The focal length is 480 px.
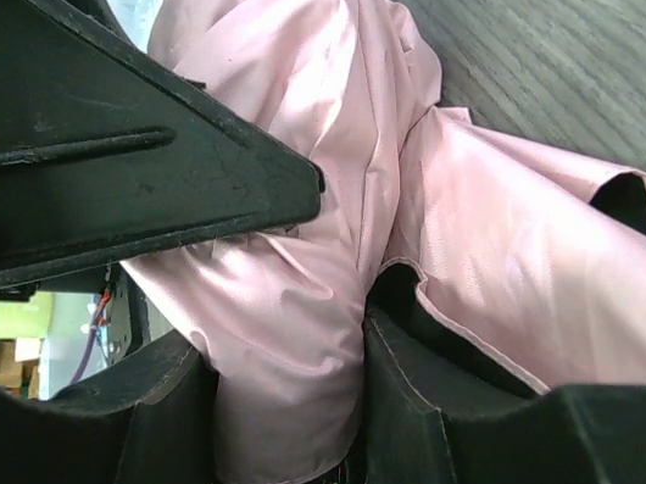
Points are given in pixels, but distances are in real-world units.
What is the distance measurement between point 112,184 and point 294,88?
5.2 centimetres

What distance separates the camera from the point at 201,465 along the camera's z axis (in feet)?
0.343

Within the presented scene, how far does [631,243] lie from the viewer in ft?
0.316

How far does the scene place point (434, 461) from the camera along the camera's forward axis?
2.58 inches

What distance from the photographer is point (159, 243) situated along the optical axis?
0.102 metres

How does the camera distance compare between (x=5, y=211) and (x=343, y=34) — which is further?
(x=343, y=34)

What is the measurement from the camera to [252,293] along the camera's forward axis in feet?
0.342

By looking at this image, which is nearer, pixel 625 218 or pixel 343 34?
pixel 625 218

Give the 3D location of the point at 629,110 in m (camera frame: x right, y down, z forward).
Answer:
(0.064, -0.028, 0.103)

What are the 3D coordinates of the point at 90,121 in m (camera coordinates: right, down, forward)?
(-0.047, -0.025, 0.095)

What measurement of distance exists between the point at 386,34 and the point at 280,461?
0.371 feet

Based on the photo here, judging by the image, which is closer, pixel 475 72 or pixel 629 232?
pixel 629 232

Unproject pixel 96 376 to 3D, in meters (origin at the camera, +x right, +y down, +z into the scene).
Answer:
(-0.039, 0.023, 0.080)

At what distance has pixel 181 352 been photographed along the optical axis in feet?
0.308

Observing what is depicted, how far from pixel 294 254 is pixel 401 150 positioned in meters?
0.054

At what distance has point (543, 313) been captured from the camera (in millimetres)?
110

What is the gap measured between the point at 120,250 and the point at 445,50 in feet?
0.361

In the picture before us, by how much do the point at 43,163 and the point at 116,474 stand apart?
0.066 meters

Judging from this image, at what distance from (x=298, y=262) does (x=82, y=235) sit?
1.85 inches

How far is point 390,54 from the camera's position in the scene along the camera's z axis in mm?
131

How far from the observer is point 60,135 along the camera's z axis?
94mm
